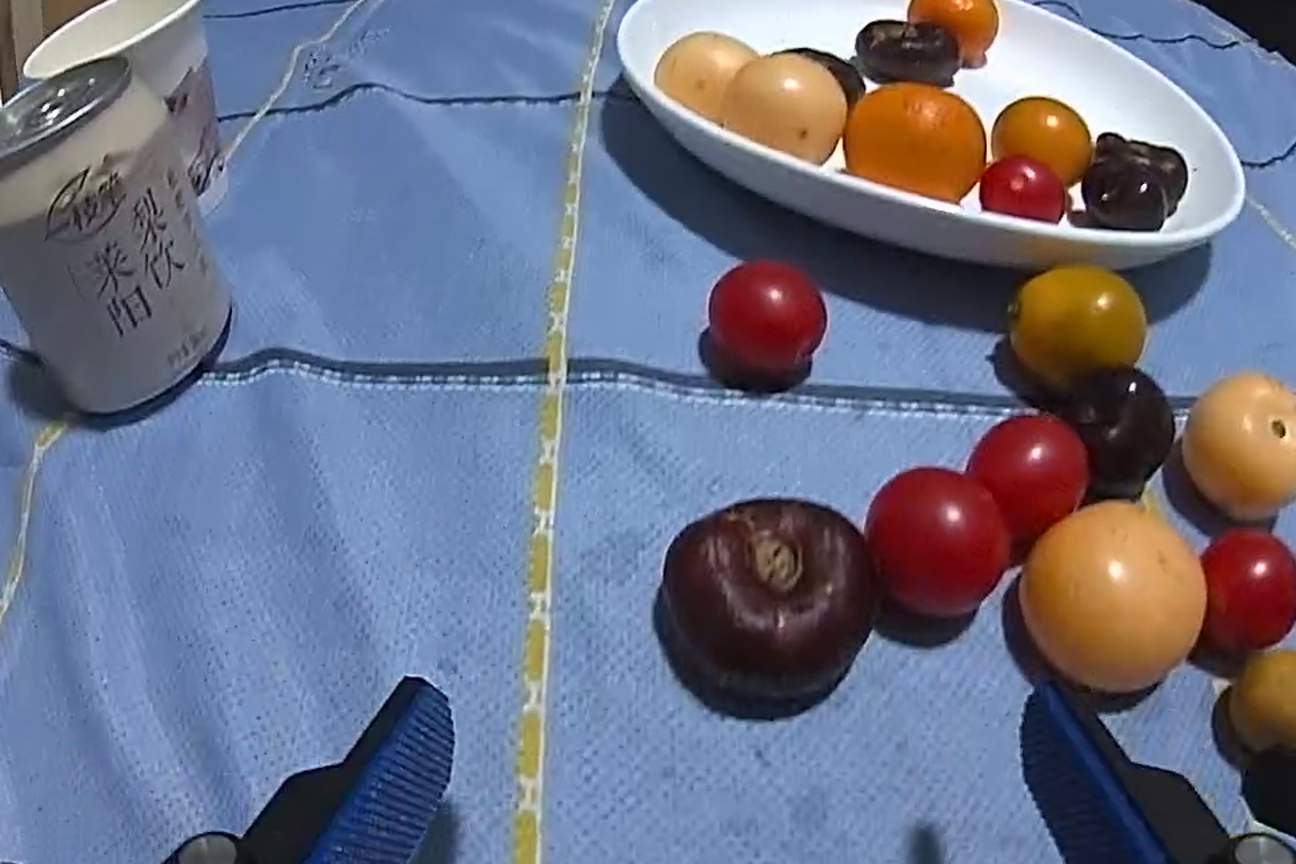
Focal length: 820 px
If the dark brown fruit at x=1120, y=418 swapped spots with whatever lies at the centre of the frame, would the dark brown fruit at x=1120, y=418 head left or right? Left.
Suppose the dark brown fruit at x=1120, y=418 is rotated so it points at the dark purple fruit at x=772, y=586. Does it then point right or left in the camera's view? Left.
